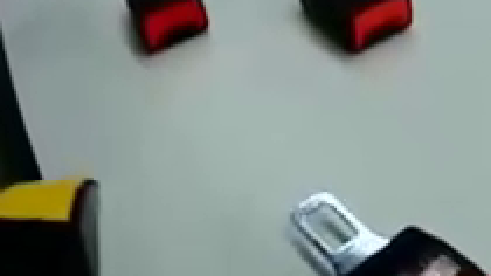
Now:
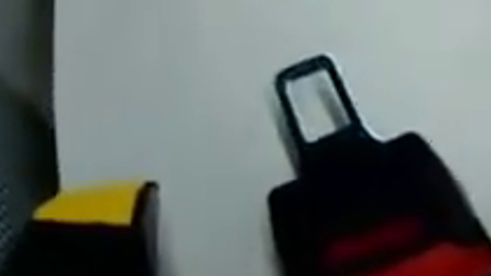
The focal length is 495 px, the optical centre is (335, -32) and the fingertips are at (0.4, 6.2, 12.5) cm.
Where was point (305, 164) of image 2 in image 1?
[337, 269]
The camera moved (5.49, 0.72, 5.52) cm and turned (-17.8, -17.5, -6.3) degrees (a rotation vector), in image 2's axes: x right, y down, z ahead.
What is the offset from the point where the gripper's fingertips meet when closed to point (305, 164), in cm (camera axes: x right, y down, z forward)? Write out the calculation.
Same point in image 1: (337, 269)
Lens distortion: noticeable, but triangulation still works here
Corrected for the turn = (337, 269) rotated by (17.8, 17.5, 6.3) degrees = (461, 100)
Parallax in x = 461 - 305 = 156 px
Pixels from centre = 461 - 335 = 126 px
Depth = (focal length · move right - pixels from centre · move ahead) / parallax = (495 · 5.49 - 126 · 5.52) / 156 = (2717.55 - 695.52) / 156 = 2022.03 / 156 = 13.0 cm
Right of the camera ≈ -0.8 cm
Down from the camera ≈ 5.4 cm
Offset = (right, down, depth) - fingertips = (-0.8, 5.4, 13.0) - (0.4, 6.2, 12.5) = (-1.2, -0.8, 0.5) cm
Would closing now pinch that exact spot? yes
